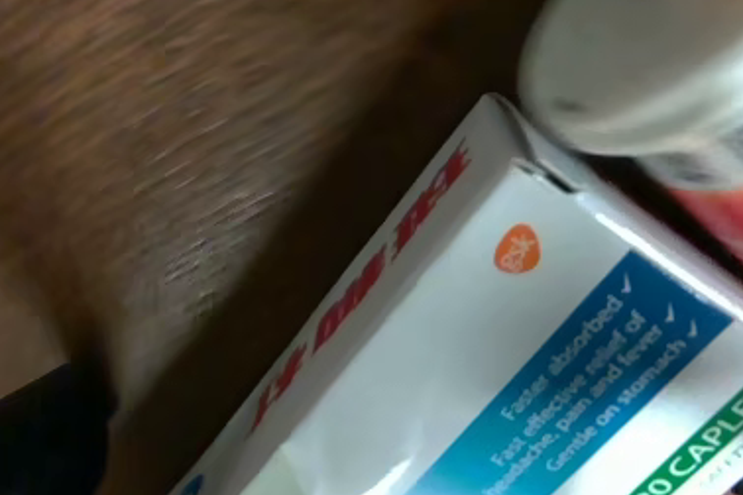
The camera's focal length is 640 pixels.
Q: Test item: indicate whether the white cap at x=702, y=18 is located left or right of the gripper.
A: right
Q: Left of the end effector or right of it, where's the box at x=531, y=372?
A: right
